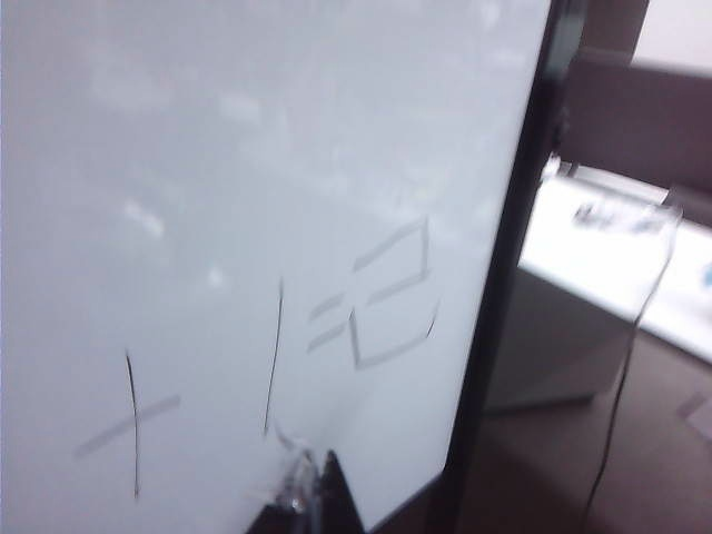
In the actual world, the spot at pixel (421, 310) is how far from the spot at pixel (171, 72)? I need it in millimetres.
307
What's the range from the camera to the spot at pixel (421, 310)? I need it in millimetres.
476
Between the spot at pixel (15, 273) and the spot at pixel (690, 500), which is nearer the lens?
spot at pixel (15, 273)
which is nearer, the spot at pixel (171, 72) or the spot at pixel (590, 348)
spot at pixel (171, 72)
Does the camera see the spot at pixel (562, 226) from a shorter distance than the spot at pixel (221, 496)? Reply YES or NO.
NO.
